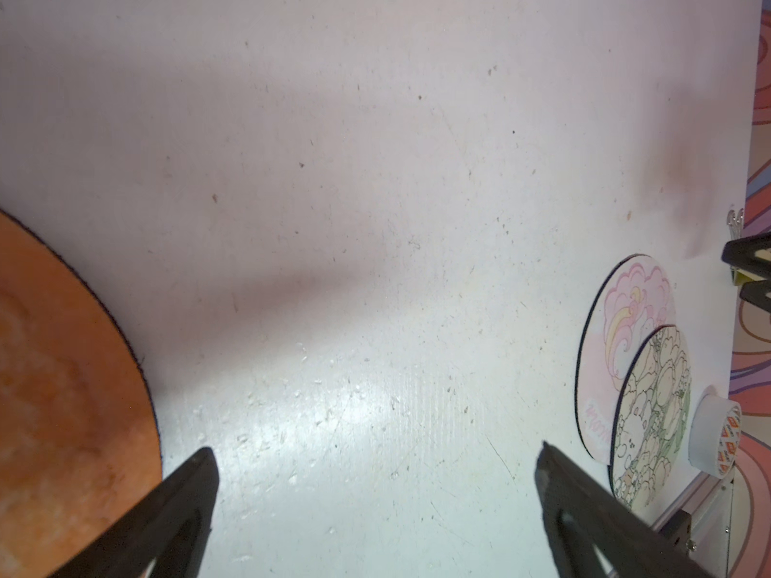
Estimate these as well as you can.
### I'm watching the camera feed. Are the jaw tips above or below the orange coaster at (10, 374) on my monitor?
below

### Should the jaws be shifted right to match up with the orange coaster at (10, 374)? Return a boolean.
false

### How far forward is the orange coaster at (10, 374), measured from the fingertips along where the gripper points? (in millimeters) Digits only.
8

